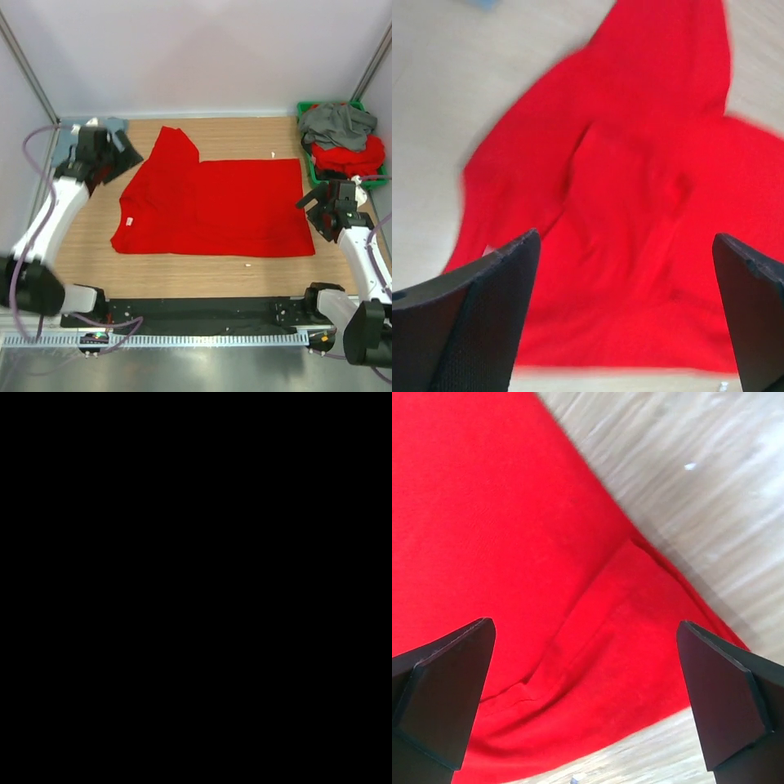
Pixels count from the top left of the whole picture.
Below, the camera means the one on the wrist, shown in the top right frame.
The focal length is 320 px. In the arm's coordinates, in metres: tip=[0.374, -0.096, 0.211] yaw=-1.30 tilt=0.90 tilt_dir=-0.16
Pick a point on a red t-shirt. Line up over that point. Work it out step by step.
Red t-shirt: pixel (643, 204)
Spot straight below the gripper: (539, 201)
Gap right in the picture ≈ 0.117 m
Gap up in the picture ≈ -0.010 m
Picture right, in the arm's axes = (cos(yaw), sin(yaw)) = (cos(-1.30), sin(-1.30)) = (0.267, -0.964)
Picture up, in the arm's axes = (-sin(yaw), cos(yaw)) = (0.964, 0.267)
Move = gap right × picture right + gap up × picture up = 0.117 × (0.267, -0.964) + (-0.010) × (0.964, 0.267) = (0.022, -0.115) m
New position = tip + move = (0.374, -0.096) + (0.022, -0.115) = (0.396, -0.211) m
Length of the move = √(0.022² + (-0.115)²) = 0.117 m
Lined up before moving (within 0.02 m)? 0.117 ≥ 0.02, so no
